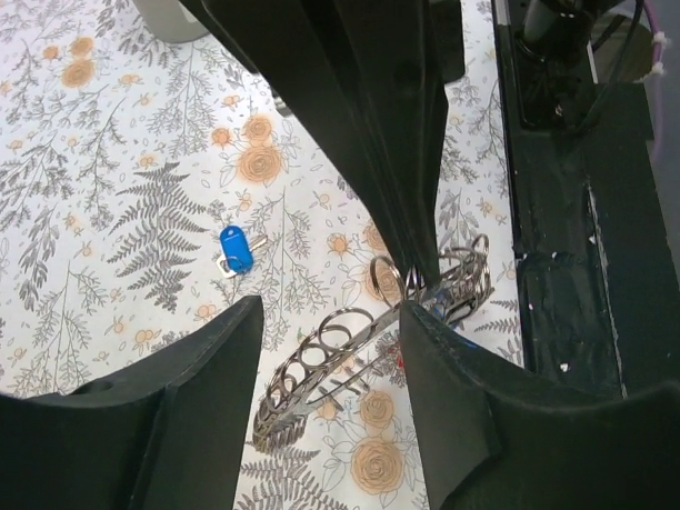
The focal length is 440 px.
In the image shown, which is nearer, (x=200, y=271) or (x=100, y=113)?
(x=200, y=271)

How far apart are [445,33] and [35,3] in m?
0.635

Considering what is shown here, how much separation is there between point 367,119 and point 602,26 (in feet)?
1.477

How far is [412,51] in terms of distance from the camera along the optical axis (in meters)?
0.115

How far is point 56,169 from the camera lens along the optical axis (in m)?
0.454

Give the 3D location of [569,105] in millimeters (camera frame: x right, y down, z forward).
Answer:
(217, -142, 411)

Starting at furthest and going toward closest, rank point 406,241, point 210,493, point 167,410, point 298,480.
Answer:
point 298,480 > point 406,241 > point 210,493 > point 167,410

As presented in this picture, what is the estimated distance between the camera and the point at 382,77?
12.0cm

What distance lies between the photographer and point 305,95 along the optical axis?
0.124 metres

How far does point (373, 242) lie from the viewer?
1.282ft

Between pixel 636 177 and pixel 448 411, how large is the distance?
1.303 ft

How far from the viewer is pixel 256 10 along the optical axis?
104 millimetres

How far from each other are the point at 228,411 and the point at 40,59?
0.594 meters

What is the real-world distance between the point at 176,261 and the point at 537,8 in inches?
15.87

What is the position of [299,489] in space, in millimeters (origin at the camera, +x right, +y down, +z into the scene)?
(-31, 178, 329)

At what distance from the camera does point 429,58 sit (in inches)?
5.48

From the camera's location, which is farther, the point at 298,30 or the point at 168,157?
the point at 168,157

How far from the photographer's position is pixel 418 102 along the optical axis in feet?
0.413

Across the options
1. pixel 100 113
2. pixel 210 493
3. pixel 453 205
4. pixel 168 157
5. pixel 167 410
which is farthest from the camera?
pixel 100 113

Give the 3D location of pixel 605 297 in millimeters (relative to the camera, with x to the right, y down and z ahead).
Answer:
(216, 34, 355)

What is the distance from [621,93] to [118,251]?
0.505 meters

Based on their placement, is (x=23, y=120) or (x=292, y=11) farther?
(x=23, y=120)

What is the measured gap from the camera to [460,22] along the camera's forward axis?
14.5cm
